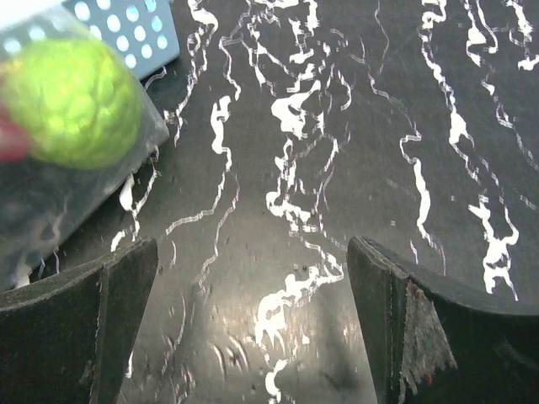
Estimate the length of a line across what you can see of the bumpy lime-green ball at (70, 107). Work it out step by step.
Real size ≈ 6.7 cm
Edges: (70, 39), (70, 167)
Apparent size = 167 − 39 = 128 px
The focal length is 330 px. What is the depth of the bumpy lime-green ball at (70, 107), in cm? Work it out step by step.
Distance from the camera = focal length × real size ÷ apparent size = 330 × 6.7 ÷ 128 = 17.3 cm
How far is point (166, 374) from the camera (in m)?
0.17
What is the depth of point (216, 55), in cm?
28.1
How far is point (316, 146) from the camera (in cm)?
23.9
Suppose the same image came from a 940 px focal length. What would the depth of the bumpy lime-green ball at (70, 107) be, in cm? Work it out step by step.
Distance from the camera = focal length × real size ÷ apparent size = 940 × 6.7 ÷ 128 = 49.2 cm
